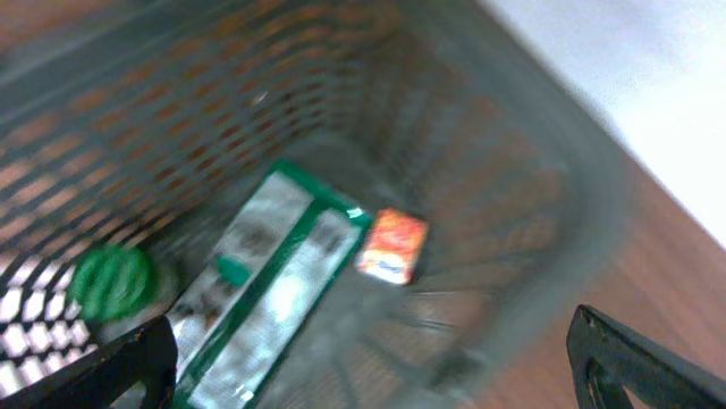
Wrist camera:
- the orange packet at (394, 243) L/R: Right
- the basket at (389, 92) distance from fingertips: 28 cm
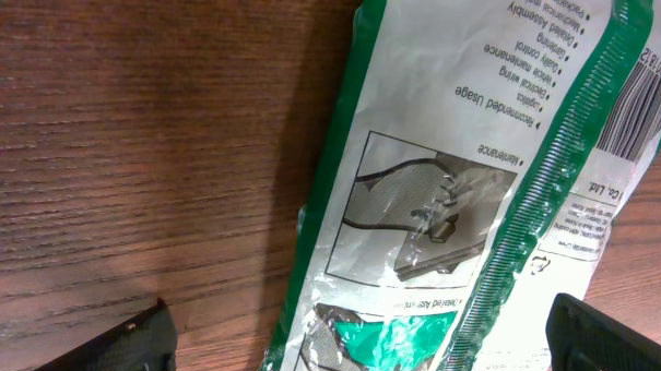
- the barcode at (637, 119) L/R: Right
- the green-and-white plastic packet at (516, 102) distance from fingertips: 7 cm
